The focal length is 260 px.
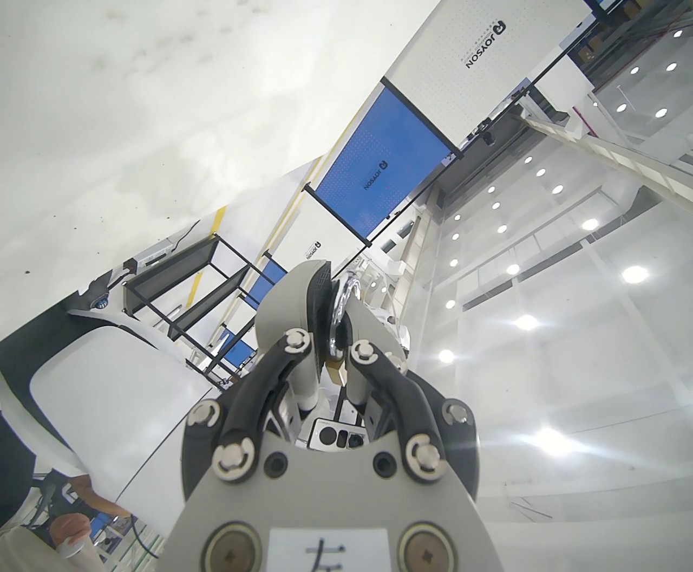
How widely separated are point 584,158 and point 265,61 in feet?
38.814

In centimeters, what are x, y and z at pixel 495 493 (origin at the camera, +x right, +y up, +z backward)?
(408.7, -537.8, -632.2)

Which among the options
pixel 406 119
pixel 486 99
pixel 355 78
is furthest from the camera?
pixel 406 119

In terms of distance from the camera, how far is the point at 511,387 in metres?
7.087

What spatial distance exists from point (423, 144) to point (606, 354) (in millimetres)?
7308

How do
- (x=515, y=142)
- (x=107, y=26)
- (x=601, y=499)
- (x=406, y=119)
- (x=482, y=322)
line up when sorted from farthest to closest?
(x=515, y=142) > (x=482, y=322) > (x=601, y=499) > (x=406, y=119) > (x=107, y=26)

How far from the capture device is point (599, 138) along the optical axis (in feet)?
22.388

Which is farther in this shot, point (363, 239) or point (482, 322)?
point (482, 322)

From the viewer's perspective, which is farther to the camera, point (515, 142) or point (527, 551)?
point (515, 142)

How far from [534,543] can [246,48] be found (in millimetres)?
9240

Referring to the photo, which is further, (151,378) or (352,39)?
(151,378)

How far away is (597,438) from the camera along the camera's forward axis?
540.8 centimetres

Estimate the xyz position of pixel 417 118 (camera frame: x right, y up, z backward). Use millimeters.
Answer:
(776, 1629, -2463)

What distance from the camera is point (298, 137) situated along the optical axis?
400 millimetres

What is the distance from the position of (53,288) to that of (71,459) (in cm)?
31.3

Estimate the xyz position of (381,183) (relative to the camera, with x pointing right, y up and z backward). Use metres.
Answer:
(0.507, 1.171, -2.956)

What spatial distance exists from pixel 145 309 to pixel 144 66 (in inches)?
93.36

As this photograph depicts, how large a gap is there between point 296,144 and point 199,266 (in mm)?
2153

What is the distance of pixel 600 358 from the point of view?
5.954m

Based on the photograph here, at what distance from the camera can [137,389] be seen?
1.239 ft

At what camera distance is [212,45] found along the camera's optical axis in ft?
0.506

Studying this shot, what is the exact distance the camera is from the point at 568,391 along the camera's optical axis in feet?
20.266

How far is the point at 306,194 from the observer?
3483mm
